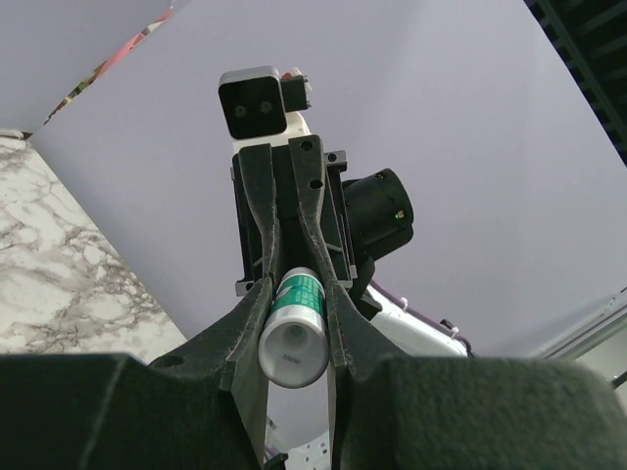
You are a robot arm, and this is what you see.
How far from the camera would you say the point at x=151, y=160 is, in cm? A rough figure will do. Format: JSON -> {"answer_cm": 81}
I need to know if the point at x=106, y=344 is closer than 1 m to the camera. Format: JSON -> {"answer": true}
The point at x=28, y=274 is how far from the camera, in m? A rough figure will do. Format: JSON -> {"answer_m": 0.57}
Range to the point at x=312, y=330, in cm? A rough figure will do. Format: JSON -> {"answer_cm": 9}
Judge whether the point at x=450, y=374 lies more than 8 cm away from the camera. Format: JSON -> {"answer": false}
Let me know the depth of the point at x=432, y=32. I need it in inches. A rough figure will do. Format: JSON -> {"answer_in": 29}
